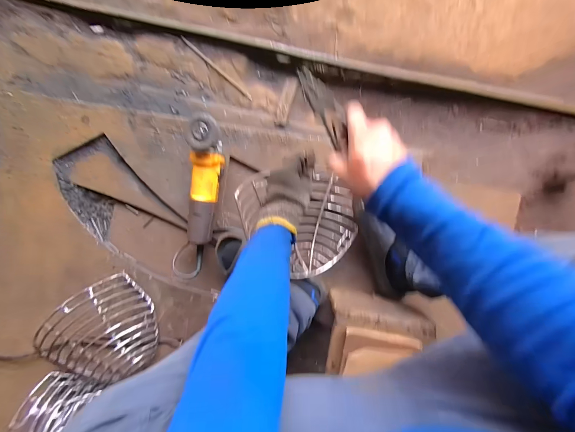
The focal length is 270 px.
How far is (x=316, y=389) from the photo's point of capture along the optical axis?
0.365 m

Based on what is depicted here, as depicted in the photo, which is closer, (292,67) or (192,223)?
(192,223)

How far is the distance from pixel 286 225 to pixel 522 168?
0.574 m

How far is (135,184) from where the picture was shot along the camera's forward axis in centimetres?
63.9

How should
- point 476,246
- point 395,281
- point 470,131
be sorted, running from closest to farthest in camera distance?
point 476,246, point 395,281, point 470,131

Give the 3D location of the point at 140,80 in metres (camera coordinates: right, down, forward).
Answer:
(-0.361, -0.330, 0.650)

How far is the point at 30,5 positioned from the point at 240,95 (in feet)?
1.857

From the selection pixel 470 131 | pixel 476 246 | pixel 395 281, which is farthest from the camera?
pixel 470 131

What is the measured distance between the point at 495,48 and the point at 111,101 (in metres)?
0.938

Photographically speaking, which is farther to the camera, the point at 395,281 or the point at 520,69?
the point at 520,69

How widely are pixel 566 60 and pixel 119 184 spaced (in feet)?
3.609

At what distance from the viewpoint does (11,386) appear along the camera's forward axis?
0.663m

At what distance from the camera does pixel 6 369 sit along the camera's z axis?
64.0 cm

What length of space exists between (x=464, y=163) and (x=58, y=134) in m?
0.965

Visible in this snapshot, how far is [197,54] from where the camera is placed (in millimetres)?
642

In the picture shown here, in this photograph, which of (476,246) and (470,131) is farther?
(470,131)

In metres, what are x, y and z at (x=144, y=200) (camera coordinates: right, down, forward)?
(-0.346, -0.036, 0.643)

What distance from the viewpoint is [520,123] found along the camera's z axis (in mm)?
618

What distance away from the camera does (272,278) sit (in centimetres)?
35.6

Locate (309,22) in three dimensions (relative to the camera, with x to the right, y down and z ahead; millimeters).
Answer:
(52, -469, 647)

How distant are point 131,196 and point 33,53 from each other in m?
0.439

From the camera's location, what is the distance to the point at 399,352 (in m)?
0.473

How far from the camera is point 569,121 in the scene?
59.6cm
